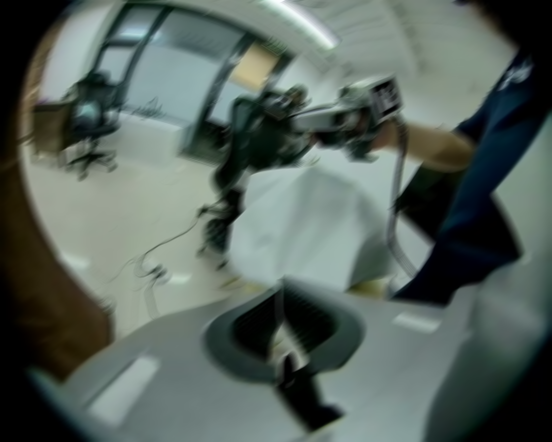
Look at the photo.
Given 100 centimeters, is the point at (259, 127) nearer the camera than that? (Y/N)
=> Y
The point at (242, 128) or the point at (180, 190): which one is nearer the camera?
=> the point at (242, 128)
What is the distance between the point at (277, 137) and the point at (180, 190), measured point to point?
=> 129.3 centimeters
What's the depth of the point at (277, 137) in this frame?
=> 66.5 centimeters
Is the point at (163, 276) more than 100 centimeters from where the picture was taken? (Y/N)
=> N
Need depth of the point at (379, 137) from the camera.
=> 18.9 centimeters
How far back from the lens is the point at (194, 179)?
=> 160.9 centimeters
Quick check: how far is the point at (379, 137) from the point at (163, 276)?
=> 110.7 centimeters
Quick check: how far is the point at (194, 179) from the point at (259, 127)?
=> 144.8 centimeters
